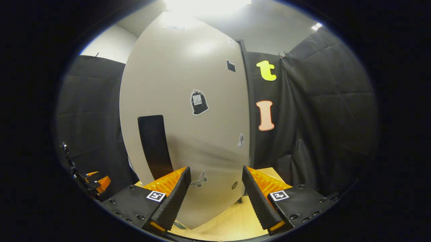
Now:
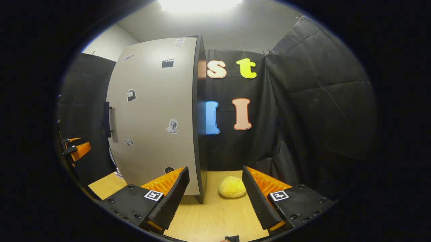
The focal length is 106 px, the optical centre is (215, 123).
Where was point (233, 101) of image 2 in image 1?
[258, 104]
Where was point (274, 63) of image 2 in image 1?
[292, 66]
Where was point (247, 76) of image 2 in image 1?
[268, 78]
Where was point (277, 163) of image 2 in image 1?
[296, 159]
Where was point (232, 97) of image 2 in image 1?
[256, 99]
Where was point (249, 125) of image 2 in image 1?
[272, 126]
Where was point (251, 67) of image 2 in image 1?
[270, 69]
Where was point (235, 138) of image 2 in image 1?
[259, 138]
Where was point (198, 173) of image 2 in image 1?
hidden
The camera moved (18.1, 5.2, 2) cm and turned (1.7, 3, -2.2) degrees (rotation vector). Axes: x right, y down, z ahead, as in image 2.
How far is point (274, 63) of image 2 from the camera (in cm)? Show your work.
Same point in image 1: (292, 66)
Lens distortion: too large to triangulate
Depth ≈ 72.7 cm
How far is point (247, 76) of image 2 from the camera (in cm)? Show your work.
Same point in image 1: (268, 78)
Lens distortion: too large to triangulate
Depth ≈ 88.5 cm
